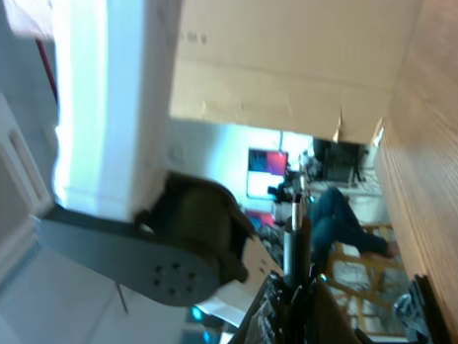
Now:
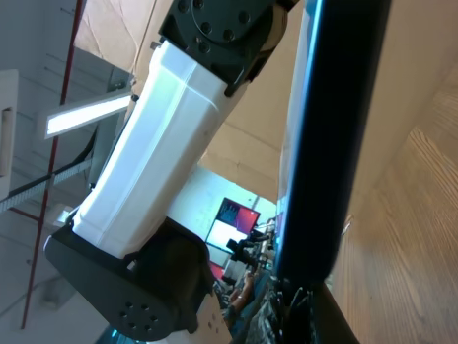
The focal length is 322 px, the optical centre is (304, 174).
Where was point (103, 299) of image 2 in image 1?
moved
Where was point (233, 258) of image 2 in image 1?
[277, 202]
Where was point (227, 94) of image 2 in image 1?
moved
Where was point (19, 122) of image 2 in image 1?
[33, 142]
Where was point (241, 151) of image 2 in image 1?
[240, 90]
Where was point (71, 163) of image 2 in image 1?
hidden
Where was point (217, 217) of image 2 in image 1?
[249, 169]
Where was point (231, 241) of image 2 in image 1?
[270, 188]
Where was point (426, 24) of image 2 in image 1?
out of view
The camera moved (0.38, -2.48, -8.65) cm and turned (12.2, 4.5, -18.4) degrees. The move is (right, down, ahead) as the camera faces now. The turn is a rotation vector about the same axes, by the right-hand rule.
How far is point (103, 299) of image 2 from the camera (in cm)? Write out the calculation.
In image 1: it moved, so can't triangulate
Estimated depth ≈ 26.9 cm
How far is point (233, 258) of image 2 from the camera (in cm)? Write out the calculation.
In image 1: (277, 202)
Lens distortion: small
With the camera's turn undone = (277, 202) rotated by (-12.2, -4.5, 18.4) degrees = (231, 258)
Parallax in x = 231 - 233 = -2 px, too small to triangulate
Estimated depth ≈ 346.1 cm
